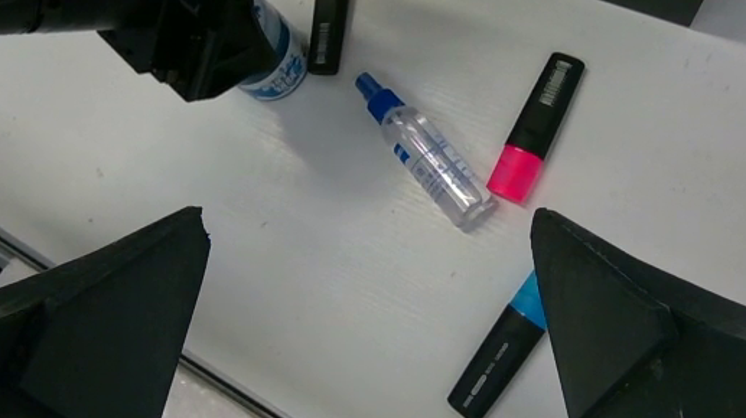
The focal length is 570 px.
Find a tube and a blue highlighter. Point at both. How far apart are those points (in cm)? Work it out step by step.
Tube: at (427, 153), depth ~ 38.1 cm
Blue highlighter: at (504, 345), depth ~ 34.4 cm
Offset across the image ~ 12.5 cm
Depth offset = 38.1 - 34.4 = 3.7 cm
Straight-line distance = sqrt(offset across the image**2 + depth offset**2) = sqrt(12.5**2 + 3.7**2) = 13.0 cm
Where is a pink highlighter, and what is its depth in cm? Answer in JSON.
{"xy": [537, 131], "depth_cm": 36.6}
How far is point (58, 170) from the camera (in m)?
0.488
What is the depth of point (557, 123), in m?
0.368
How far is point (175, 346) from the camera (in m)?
0.129
